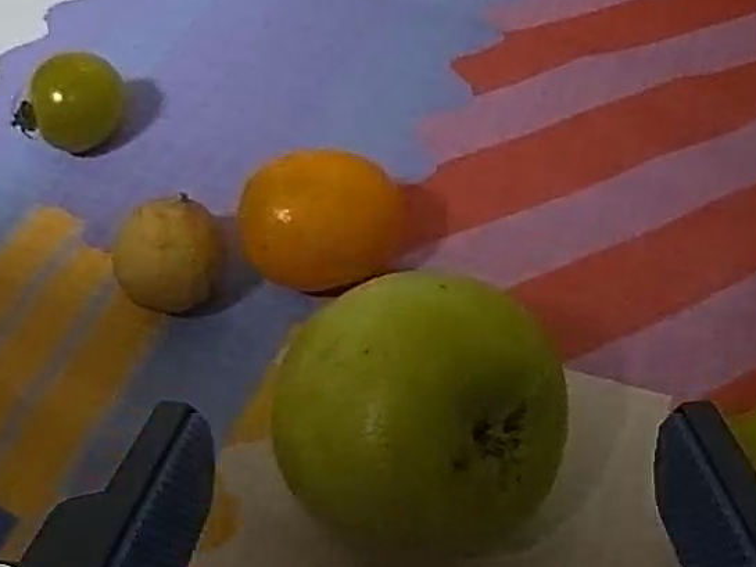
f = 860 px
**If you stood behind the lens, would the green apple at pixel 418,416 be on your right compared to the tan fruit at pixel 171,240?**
yes

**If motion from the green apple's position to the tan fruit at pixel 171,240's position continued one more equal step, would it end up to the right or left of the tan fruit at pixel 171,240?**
left

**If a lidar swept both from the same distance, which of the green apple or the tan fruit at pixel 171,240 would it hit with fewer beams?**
the tan fruit

